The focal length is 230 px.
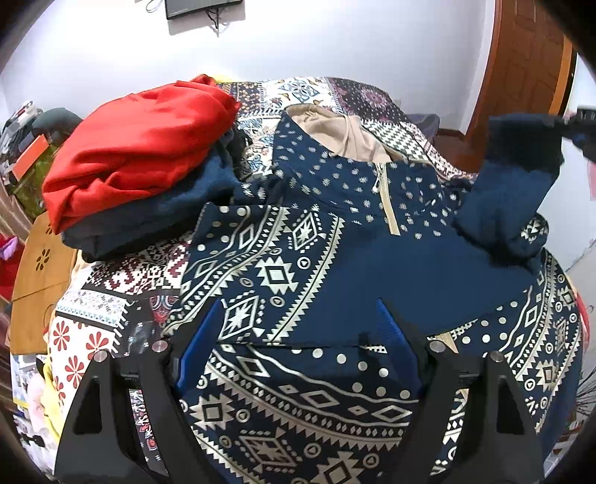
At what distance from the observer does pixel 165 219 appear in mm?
213

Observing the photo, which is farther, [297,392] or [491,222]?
[491,222]

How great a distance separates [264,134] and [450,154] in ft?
5.49

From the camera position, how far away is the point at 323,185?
0.913ft

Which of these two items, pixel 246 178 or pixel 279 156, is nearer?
pixel 279 156

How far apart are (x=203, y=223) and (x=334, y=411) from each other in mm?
203

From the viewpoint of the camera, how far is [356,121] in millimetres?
321

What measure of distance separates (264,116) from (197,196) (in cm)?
34.4

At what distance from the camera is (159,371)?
0.06 metres

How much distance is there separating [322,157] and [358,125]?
0.09m

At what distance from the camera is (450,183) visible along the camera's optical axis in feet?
1.07

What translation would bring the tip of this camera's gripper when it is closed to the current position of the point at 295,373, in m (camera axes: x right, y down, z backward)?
(-0.002, 0.069, -0.024)

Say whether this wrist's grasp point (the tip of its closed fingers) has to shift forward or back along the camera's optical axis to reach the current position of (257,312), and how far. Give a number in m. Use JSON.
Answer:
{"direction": "forward", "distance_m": 0.040}

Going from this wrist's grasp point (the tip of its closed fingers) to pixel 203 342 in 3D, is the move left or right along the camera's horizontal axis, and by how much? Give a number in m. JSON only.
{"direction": "left", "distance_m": 0.039}

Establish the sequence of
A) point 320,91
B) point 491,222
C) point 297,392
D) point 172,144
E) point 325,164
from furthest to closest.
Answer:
1. point 320,91
2. point 325,164
3. point 491,222
4. point 172,144
5. point 297,392

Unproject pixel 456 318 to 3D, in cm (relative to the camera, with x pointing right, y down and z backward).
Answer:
(15.3, 7.7, -17.4)

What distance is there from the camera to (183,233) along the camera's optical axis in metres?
0.27

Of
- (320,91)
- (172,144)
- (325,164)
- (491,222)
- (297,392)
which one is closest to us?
(297,392)

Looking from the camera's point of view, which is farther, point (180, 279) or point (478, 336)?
point (180, 279)

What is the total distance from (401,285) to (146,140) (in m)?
0.28

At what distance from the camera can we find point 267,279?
0.20 meters

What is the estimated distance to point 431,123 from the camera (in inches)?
48.00

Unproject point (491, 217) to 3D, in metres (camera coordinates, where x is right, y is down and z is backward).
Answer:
(0.227, -0.025, -0.198)

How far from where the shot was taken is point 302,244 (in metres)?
0.22

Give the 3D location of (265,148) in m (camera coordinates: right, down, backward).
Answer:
(-0.055, -0.149, -0.352)

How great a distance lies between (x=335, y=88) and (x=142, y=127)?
0.58 m

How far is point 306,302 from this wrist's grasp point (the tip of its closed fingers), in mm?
62
